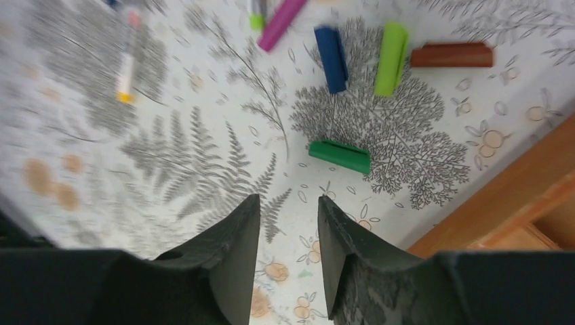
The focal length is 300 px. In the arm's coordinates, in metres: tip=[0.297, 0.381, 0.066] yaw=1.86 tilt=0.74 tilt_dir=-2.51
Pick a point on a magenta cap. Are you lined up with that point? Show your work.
Magenta cap: pixel (282, 15)
Going straight down, the gripper lands at: (315, 173)
Gap right in the image ~ -0.021 m
Gap up in the image ~ 0.104 m
Image right, in the arm's axes = (cos(yaw), sin(yaw)) = (cos(1.86), sin(1.86)) = (-0.285, 0.958)
Image up, in the arm's axes = (-sin(yaw), cos(yaw)) = (-0.958, -0.285)
Move = gap right * image right + gap up * image up = -0.021 * (-0.285, 0.958) + 0.104 * (-0.958, -0.285) = (-0.094, -0.050) m
Target = tip + move = (0.297, 0.381) + (-0.094, -0.050) = (0.203, 0.331) m
Distance to move = sqrt((-0.094)**2 + (-0.050)**2) = 0.106 m
Lined up (within 0.02 m)? 0.106 >= 0.02, so no
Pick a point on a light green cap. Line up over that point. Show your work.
Light green cap: pixel (256, 18)
Going straight down, the gripper lands at: (315, 173)
Gap right in the image ~ -0.039 m
Gap up in the image ~ 0.104 m
Image right, in the arm's axes = (cos(yaw), sin(yaw)) = (cos(1.86), sin(1.86)) = (-0.285, 0.958)
Image up, in the arm's axes = (-sin(yaw), cos(yaw)) = (-0.958, -0.285)
Move = gap right * image right + gap up * image up = -0.039 * (-0.285, 0.958) + 0.104 * (-0.958, -0.285) = (-0.089, -0.067) m
Target = tip + move = (0.297, 0.381) + (-0.089, -0.067) = (0.208, 0.314) m
Distance to move = sqrt((-0.089)**2 + (-0.067)**2) = 0.111 m
Lined up already (within 0.02 m)? 0.111 >= 0.02, so no
